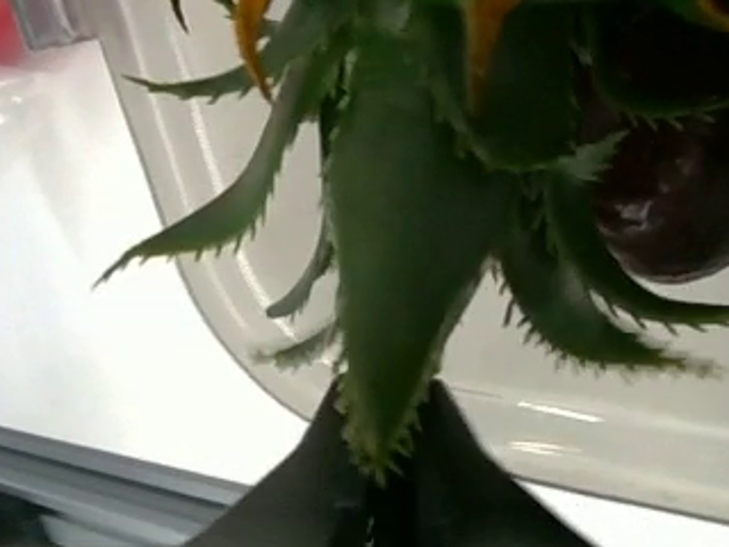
how far away is the surface at <561, 315> from the camera in this shot
Give it in mm.
about 118 mm
The surface at <76, 502>: how much farther than the surface at <686, 463> in mm?
about 337 mm
The surface at <242, 331> — depth in mm?
about 199 mm
What's the distance from my viewpoint to the surface at <543, 397> in mm?
about 166 mm
